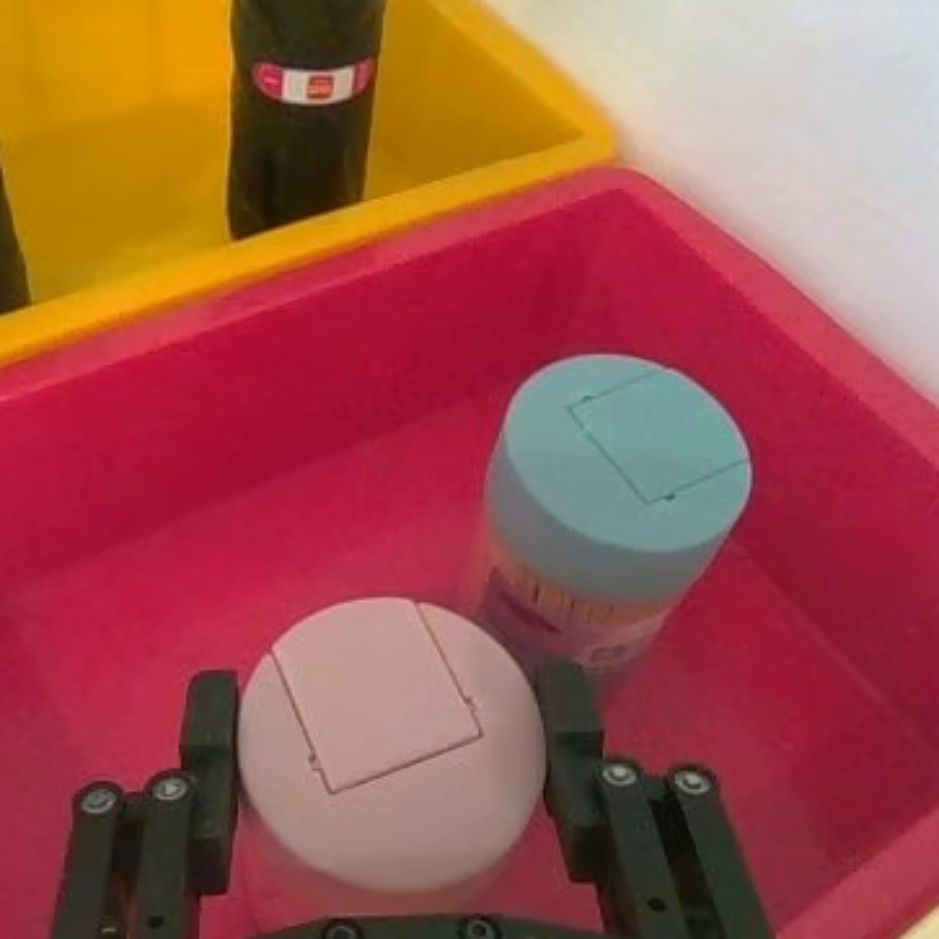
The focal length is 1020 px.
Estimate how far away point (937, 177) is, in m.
0.221
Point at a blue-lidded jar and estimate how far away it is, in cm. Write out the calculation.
Pixel: (614, 464)
Edge pixels: (486, 477), (714, 553)
Size in the image = √((714 − 486)² + (553 − 477)²) = 240 px
Physical size ≈ 4.4 cm
Distance = focal length × physical size ÷ size in the image = 1020 × 4.4 ÷ 240 = 18.7 cm
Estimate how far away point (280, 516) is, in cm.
28.0
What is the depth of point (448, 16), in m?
0.322
